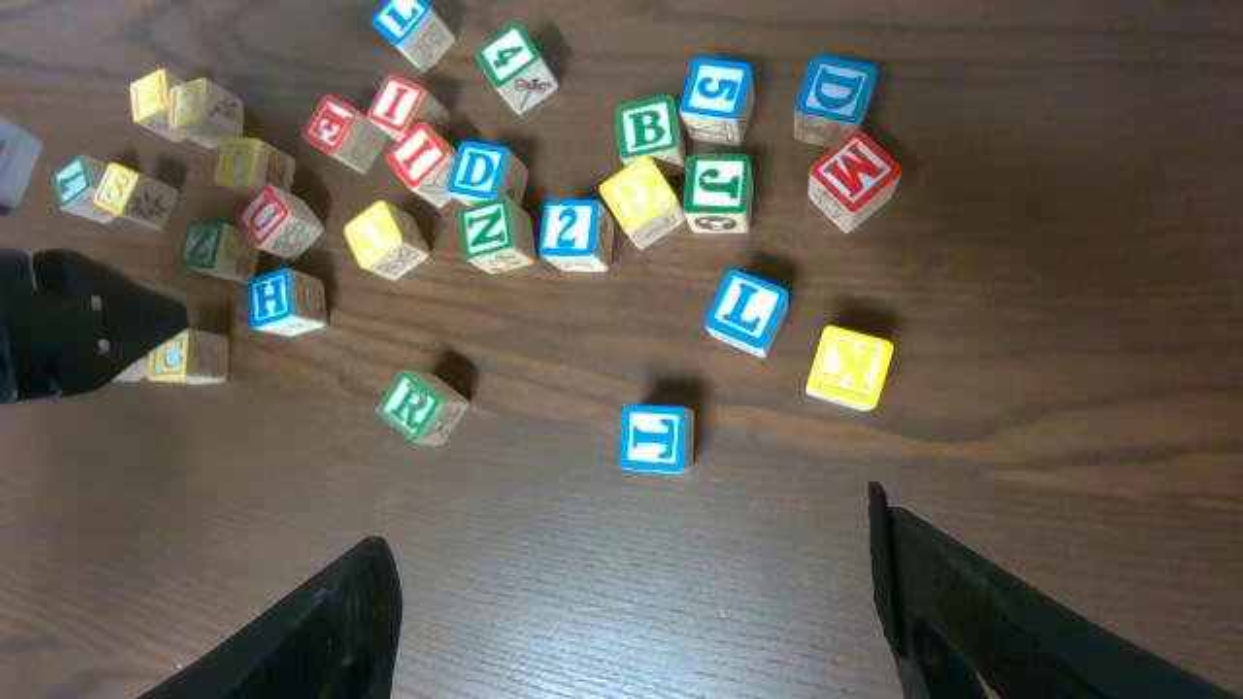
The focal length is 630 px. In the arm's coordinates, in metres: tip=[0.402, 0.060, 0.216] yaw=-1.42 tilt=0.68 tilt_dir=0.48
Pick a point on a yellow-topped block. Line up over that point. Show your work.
Yellow-topped block: at (851, 356)
Where the gripper would land: (732, 510)
Offset right in the picture ≈ 0.056 m
Offset up in the picture ≈ 0.068 m
Picture right, in the arm's axes = (cos(yaw), sin(yaw)) = (cos(-1.42), sin(-1.42)) = (0.150, -0.989)
Picture up, in the arm's axes = (-sin(yaw), cos(yaw)) = (0.989, 0.150)
Move = offset right × picture right + offset up × picture up = 0.056 × (0.150, -0.989) + 0.068 × (0.989, 0.150) = (0.076, -0.045) m
Goal = tip + move = (0.402, 0.060) + (0.076, -0.045) = (0.478, 0.015) m
Distance to move = √(0.076² + (-0.045)²) = 0.088 m
Lined up before moving (within 0.02 m)? 0.088 ≥ 0.02, so no
